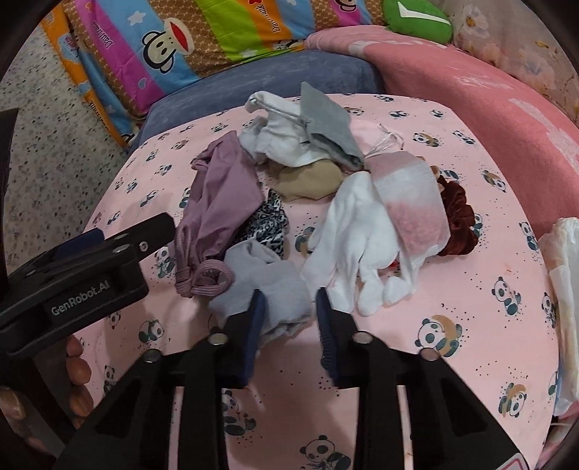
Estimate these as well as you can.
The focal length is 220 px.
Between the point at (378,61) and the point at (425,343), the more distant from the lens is the point at (378,61).
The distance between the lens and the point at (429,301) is 5.2 inches.
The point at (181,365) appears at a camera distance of 2.6 inches.
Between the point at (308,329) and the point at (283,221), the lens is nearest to the point at (308,329).
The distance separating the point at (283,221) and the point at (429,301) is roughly 4.9 inches.
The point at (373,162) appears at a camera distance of 6.0 inches.
